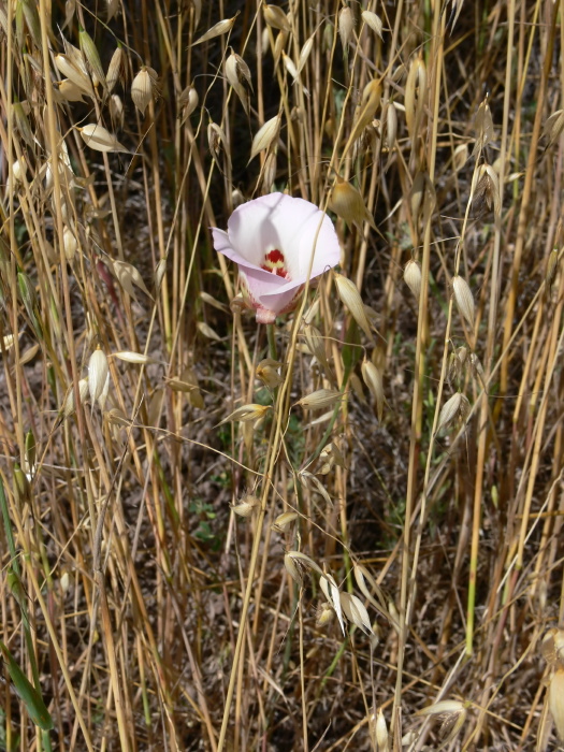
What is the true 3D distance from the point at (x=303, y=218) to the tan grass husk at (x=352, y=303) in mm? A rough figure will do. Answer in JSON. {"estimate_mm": 57}
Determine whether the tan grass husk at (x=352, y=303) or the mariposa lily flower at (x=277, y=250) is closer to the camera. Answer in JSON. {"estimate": "tan grass husk"}
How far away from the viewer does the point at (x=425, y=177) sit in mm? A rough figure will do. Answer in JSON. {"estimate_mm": 358}
